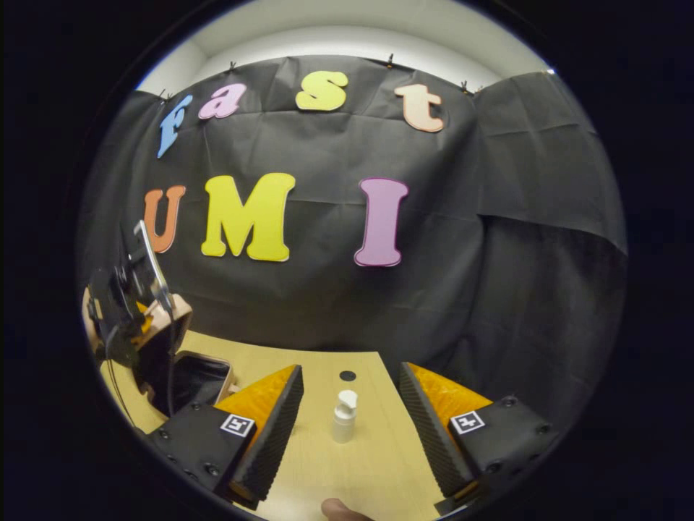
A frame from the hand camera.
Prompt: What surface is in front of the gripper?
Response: A light wooden tabletop

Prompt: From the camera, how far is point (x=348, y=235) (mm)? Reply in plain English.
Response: The depth is 778 millimeters.

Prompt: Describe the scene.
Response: A fisheye view shows two black and orange gripper jaws over a light wooden table, with a small white bottle between them and a fingertip at the bottom edge. Behind the table hangs a black cloth with colourful letters spelling "Fast UMI". On the left are some dark equipment and an open container with a dark inside.

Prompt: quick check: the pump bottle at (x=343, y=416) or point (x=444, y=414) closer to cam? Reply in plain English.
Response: It looks like point (x=444, y=414) is nearer.

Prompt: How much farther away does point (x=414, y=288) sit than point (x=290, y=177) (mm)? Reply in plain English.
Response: By about 119 millimeters.

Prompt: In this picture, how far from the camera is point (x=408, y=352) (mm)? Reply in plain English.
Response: Maybe 896 millimeters.

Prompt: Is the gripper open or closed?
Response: The gripper is open, with its two jaws spread apart.

